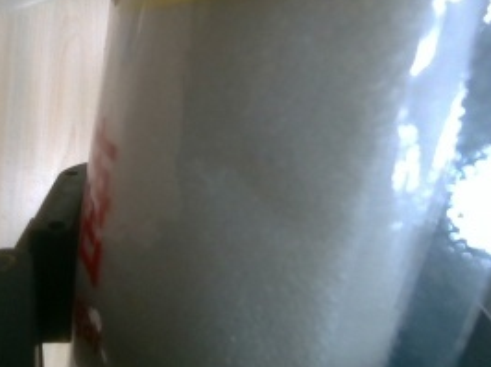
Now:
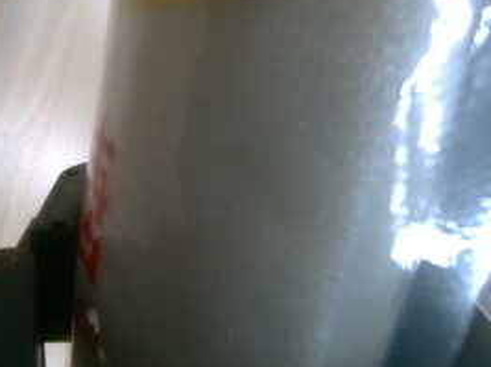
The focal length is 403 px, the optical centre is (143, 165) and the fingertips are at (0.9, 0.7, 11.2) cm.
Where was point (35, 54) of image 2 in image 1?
[51, 97]
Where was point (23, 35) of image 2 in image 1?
[34, 83]
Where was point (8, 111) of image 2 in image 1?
[40, 156]
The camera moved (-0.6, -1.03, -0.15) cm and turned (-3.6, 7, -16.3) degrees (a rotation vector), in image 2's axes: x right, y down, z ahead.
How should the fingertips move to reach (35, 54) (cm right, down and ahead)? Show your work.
Same point in image 1: (51, 97)
Lens distortion: small
Without the rotation = (51, 97) rotated by (3.6, -7, 16.3) degrees = (24, 37)
Disparity in y = 37 − 54 = -17 px
Pixels from centre = 37 − 165 = -128 px
Depth = (focal length × move down − pixels from centre × move ahead) ÷ disparity = (403 × (-1.03) − (-128) × (-0.15)) ÷ (-17) = (-415.09 − 19.2) ÷ (-17) = -434.29 ÷ (-17) = 25.5 cm
Right of the camera = (x − centre x) × depth ÷ focal length = (35 − 143) × 25.5 ÷ 403 = -6.8 cm
Down from the camera = (y − centre y) × depth ÷ focal length = (54 − 165) × 25.5 ÷ 403 = -7.0 cm
From the fingertips = (right, down, depth) − fingertips = (-6.8, -7.0, 25.5) − (0.9, 0.7, 11.2) = (-7.7, -7.7, 14.3) cm
Between the fingers? no
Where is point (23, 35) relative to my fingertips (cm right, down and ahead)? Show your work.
Same point in image 1: (34, 83)
Lens distortion: small
Without the rotation = (34, 83) rotated by (3.6, -7, 16.3) degrees = (11, 17)
Disparity in y = 17 − 35 = -18 px
Pixels from centre = 17 − 165 = -148 px
Depth = (focal length × move down − pixels from centre × move ahead) ÷ disparity = (403 × (-1.03) − (-148) × (-0.15)) ÷ (-18) = (-415.09 − 22.2) ÷ (-18) = -437.29 ÷ (-18) = 24.3 cm
Right of the camera = (x − centre x) × depth ÷ focal length = (23 − 143) × 24.3 ÷ 403 = -7.2 cm
Down from the camera = (y − centre y) × depth ÷ focal length = (35 − 165) × 24.3 ÷ 403 = -7.8 cm
From the fingertips = (right, down, depth) − fingertips = (-7.2, -7.8, 24.3) − (0.9, 0.7, 11.2) = (-8.1, -8.5, 13.1) cm
Between the fingers? no
